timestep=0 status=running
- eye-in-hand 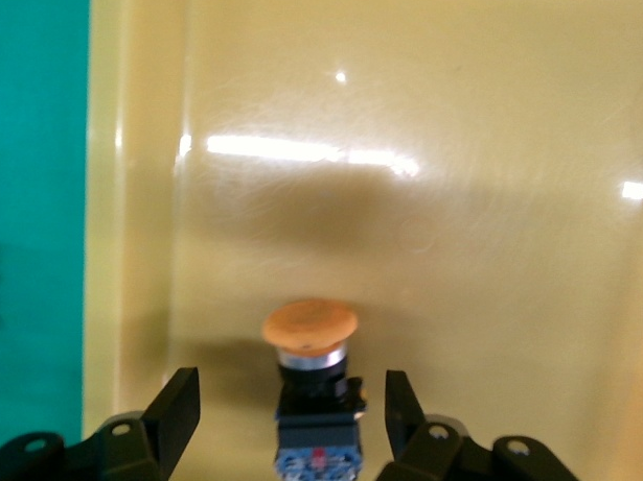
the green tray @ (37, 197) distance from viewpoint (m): 0.181
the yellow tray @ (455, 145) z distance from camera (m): 0.174
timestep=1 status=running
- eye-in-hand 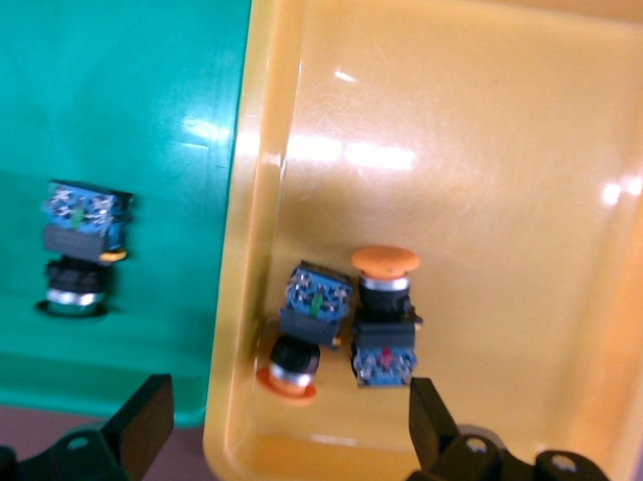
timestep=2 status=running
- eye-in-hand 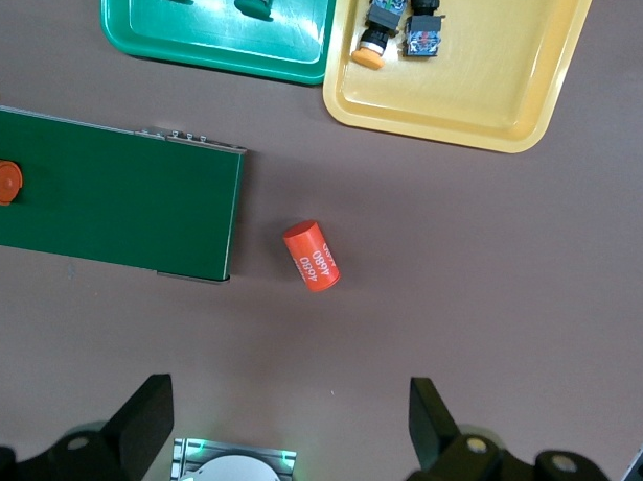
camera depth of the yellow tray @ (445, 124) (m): 0.475
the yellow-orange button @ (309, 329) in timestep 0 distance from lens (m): 0.161
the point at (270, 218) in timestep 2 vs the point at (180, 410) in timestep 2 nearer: point at (270, 218) in timestep 2
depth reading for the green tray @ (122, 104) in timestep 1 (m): 0.234
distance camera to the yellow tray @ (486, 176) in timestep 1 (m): 0.244
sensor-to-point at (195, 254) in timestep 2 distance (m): 0.462
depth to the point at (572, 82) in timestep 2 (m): 0.475
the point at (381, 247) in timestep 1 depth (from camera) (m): 0.247
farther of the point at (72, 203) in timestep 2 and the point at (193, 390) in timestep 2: point at (193, 390) in timestep 2
